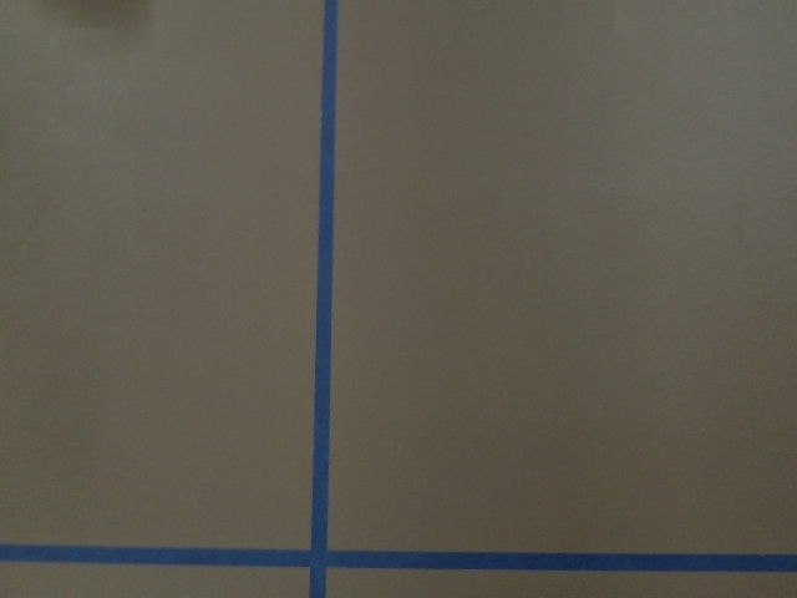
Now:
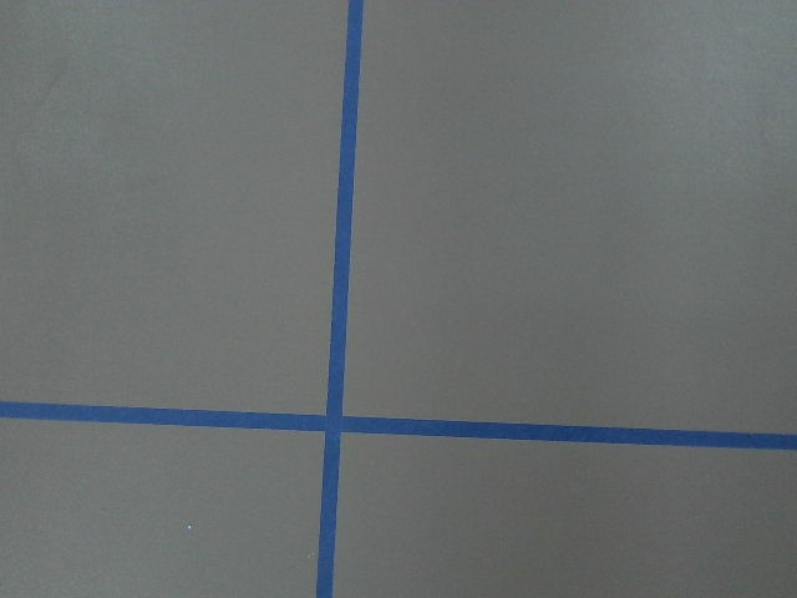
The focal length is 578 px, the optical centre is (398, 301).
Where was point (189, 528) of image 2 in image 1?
out of view
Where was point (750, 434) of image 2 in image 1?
[761, 556]
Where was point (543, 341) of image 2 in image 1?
[534, 463]
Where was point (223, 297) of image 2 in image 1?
[205, 427]
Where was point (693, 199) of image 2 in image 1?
[677, 309]
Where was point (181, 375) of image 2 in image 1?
[162, 511]
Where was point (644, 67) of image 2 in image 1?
[617, 181]
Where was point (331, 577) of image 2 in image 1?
out of view
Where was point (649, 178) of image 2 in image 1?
[631, 290]
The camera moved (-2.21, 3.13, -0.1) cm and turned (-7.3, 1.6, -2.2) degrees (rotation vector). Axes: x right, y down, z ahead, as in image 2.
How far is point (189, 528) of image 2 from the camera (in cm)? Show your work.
Same point in image 1: out of view, so can't triangulate
Depth by eye ≈ 36.3 cm
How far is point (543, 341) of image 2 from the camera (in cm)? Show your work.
Same point in image 1: (534, 463)
Lens distortion: small
Corrected for the turn = (534, 463) rotated by (7.3, -1.6, 2.2) degrees = (509, 390)
Disparity in y = 390 − 341 = 49 px
Pixels from centre = 390 − 301 = 89 px
Depth = (focal length × move down − pixels from centre × move ahead) / disparity = (578 × 3.13 − 89 × (-0.1)) / 49 = (1809.14 − (-8.9)) / 49 = 1818.04 / 49 = 37.1 cm
